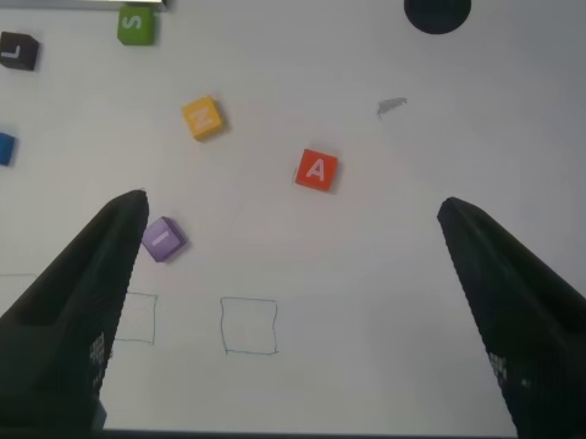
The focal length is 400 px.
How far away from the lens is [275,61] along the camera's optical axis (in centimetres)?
36.8

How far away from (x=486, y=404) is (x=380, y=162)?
22.4cm

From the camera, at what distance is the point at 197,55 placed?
369 millimetres

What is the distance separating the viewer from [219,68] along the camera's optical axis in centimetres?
36.8

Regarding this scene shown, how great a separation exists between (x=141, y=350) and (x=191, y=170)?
6.72 inches

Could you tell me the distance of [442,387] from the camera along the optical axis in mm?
345

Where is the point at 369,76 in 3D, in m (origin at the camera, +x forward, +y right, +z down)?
(0.367, 0.068, -0.130)

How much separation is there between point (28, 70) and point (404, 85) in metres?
0.359

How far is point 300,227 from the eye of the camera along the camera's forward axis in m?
0.356

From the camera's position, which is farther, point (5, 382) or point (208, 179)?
point (208, 179)

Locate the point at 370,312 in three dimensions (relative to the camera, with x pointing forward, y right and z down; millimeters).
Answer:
(350, 67, 81)

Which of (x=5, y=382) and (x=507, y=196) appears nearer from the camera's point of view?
(x=5, y=382)

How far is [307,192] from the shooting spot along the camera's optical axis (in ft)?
1.177

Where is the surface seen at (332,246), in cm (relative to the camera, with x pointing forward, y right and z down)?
(35.5, 3.4, 2.4)

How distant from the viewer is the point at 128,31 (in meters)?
0.354

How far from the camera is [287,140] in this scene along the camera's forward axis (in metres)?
0.362

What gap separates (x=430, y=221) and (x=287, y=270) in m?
0.132

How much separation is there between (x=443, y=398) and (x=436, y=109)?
251 mm

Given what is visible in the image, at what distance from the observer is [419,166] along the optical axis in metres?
0.360

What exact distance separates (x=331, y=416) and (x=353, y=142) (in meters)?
0.241

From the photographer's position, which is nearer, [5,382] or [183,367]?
[5,382]
